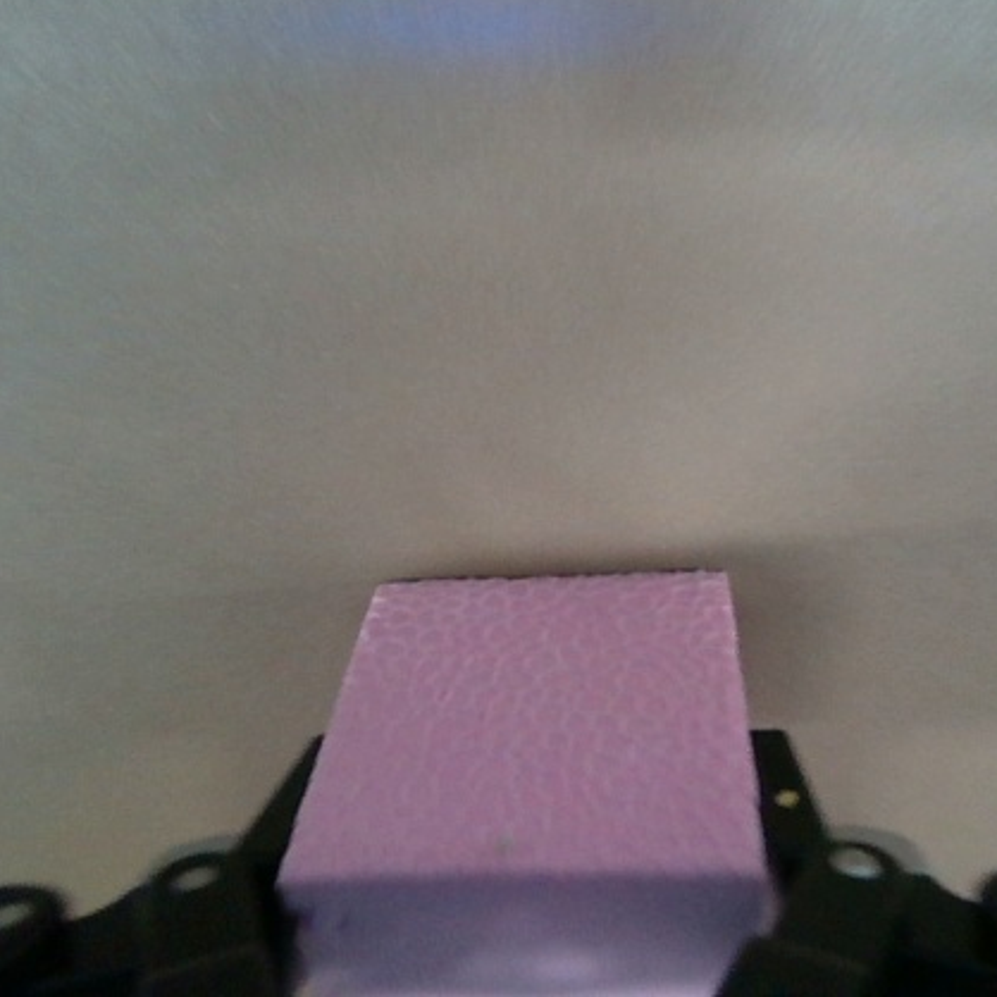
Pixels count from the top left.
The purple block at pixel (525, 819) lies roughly 0.050 m from the fingertips.
